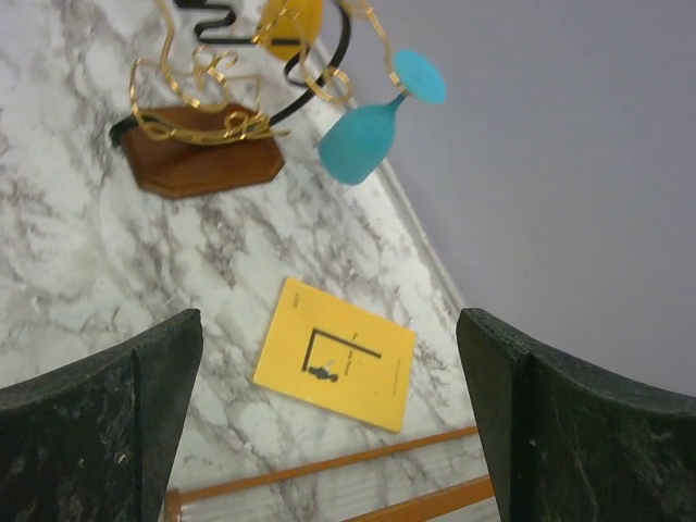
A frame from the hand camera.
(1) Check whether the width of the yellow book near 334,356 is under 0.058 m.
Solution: No
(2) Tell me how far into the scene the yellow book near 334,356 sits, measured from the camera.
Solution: 56.8 cm
